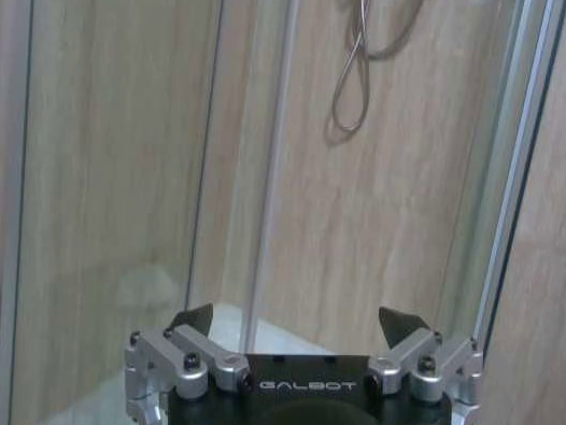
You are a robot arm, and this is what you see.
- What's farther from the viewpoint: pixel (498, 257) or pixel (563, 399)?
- Pixel (563, 399)
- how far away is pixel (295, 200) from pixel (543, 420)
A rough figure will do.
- About 924mm
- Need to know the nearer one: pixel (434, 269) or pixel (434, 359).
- Pixel (434, 359)
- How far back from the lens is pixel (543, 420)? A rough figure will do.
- About 1066mm
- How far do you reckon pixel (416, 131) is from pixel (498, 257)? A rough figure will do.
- About 497mm
